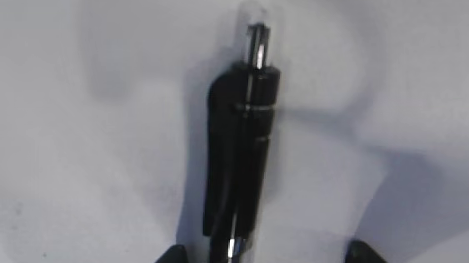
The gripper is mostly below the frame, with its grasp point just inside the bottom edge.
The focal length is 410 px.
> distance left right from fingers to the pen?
Left 0.5 cm
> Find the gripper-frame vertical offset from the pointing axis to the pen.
Up 5.0 cm
